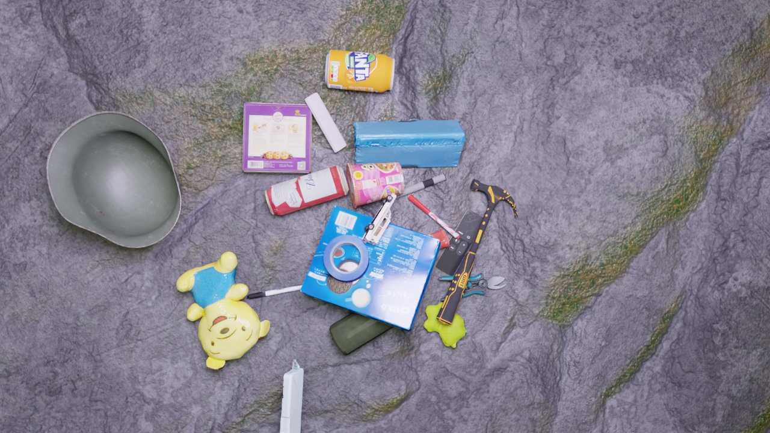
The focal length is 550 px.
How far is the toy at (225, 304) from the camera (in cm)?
114.2
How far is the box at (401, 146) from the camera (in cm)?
118.7
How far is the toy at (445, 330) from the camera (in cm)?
119.2
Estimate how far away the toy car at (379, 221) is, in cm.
111.7
